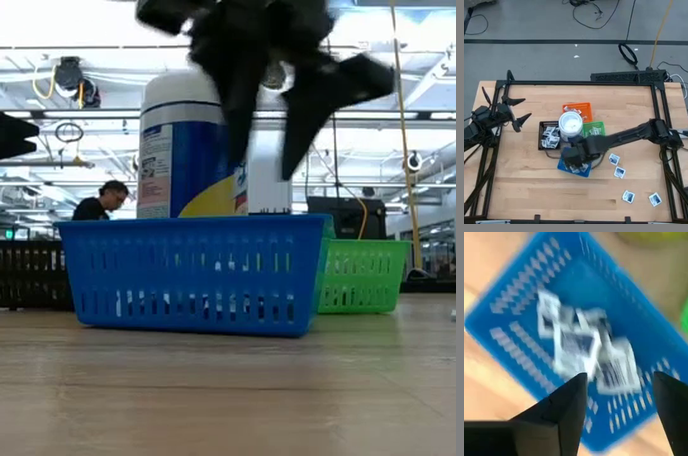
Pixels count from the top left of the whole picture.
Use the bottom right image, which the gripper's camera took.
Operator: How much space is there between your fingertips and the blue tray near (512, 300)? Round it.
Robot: about 11 centimetres
